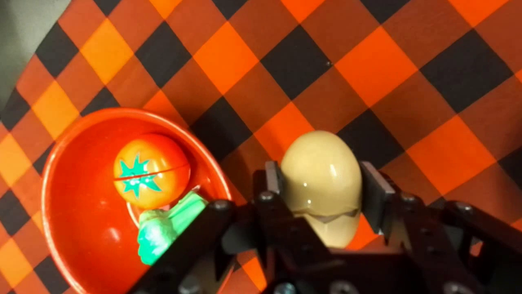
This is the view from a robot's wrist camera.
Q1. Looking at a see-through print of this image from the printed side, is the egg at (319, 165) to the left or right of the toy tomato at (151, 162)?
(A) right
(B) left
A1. (A) right

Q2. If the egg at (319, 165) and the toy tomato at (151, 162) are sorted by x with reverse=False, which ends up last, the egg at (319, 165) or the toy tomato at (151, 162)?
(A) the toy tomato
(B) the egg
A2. (B) the egg

